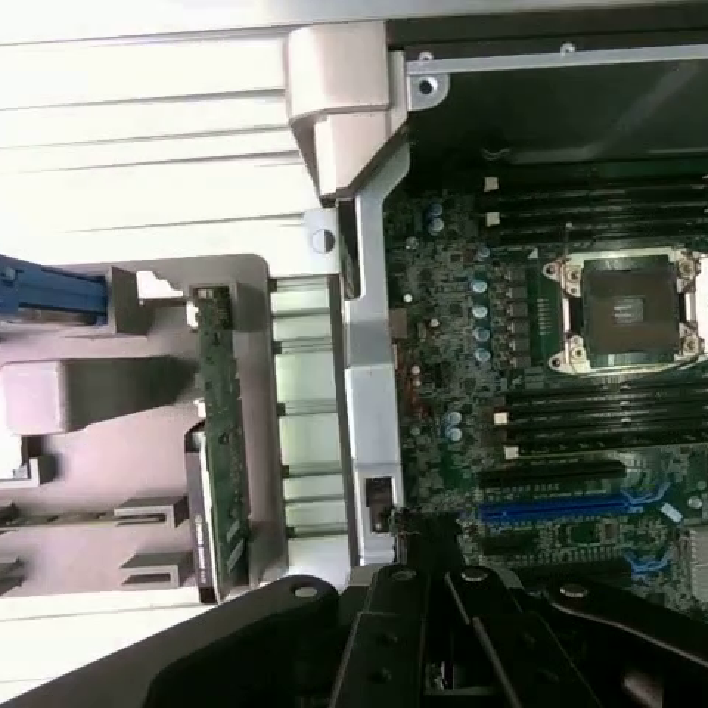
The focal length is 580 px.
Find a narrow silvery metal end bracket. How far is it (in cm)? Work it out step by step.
Pixel: (347, 103)
Edges: (288, 113), (405, 105)
Apparent size = sqrt((405 - 288)^2 + (113 - 105)^2) = 117 px
Real size: about 4.2 cm
Depth = focal length * real size / apparent size = 580 * 4.2 / 117 = 20.8 cm
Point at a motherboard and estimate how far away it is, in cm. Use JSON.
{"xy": [623, 335], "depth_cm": 35.1}
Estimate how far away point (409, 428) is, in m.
0.349
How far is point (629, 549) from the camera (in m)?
0.356
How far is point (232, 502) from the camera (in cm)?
31.7
